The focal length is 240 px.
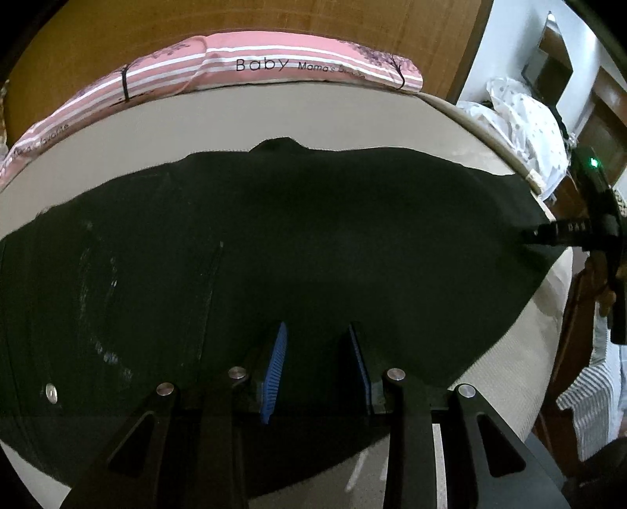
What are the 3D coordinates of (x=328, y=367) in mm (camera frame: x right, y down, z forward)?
(8, 56, 125)

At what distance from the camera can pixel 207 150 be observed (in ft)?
0.674

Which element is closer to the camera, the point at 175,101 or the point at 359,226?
the point at 359,226

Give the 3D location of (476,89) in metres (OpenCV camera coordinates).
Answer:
(0.743, -0.806, 0.698)

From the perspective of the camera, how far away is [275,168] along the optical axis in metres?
0.189

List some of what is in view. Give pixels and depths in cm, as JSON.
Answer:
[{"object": "flat pants", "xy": [274, 243], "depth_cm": 15.6}]

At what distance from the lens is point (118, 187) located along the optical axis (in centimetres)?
14.7

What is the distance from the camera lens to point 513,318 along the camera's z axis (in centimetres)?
16.2

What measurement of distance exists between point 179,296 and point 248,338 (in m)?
0.049

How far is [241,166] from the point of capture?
0.185 m

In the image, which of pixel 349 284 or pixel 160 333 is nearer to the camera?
pixel 160 333

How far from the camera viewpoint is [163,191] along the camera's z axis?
0.516 ft

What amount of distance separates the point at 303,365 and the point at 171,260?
0.338 ft

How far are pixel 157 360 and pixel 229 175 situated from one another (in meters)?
0.146

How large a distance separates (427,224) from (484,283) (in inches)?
2.88

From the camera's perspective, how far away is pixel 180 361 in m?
0.109

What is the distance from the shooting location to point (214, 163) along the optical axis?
18.2cm

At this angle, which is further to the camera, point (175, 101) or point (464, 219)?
point (175, 101)
